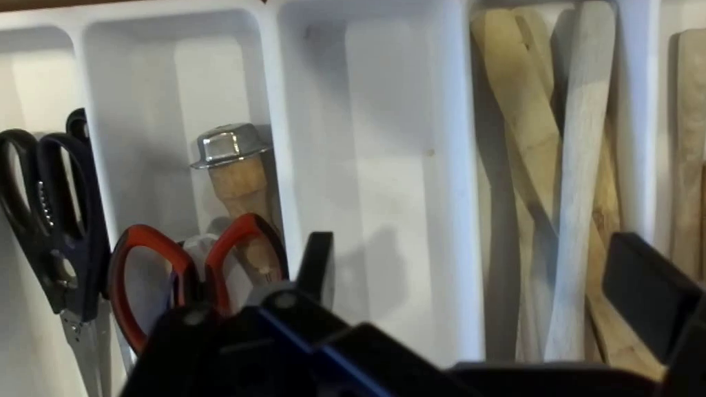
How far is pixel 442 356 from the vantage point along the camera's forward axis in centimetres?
31.6

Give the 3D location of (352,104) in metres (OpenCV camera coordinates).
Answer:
(0.000, -0.054, 0.293)

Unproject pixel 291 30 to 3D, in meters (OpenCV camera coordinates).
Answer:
(-0.032, -0.087, 0.263)

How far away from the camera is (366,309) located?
315 mm

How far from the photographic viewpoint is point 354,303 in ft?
1.033

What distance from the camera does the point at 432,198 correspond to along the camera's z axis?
300 millimetres

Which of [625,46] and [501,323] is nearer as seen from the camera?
[625,46]

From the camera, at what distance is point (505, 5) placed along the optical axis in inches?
10.45

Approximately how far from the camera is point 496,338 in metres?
0.293

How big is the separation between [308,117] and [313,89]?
19mm

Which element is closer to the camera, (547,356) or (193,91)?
(547,356)

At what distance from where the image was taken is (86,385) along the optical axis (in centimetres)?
32.4

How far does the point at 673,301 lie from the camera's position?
123mm

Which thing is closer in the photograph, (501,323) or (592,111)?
(592,111)

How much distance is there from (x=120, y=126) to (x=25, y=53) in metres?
0.079

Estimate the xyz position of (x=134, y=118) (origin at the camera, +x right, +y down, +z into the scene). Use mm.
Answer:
(-122, -45, 288)

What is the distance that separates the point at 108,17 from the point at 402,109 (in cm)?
15.8

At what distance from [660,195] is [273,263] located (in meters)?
0.227

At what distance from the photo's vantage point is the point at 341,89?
0.291m

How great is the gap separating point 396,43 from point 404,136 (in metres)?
0.053

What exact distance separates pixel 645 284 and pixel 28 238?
317 mm
